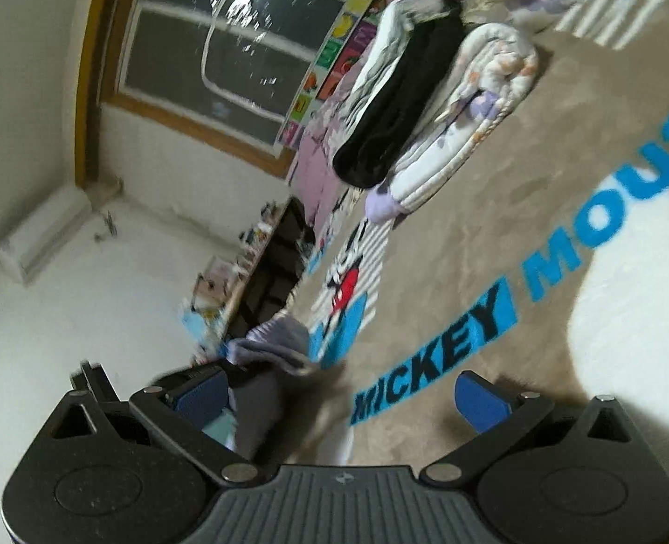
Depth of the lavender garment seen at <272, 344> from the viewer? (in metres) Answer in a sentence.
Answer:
The distance from the camera to the lavender garment seen at <272, 344> is 0.30 metres.
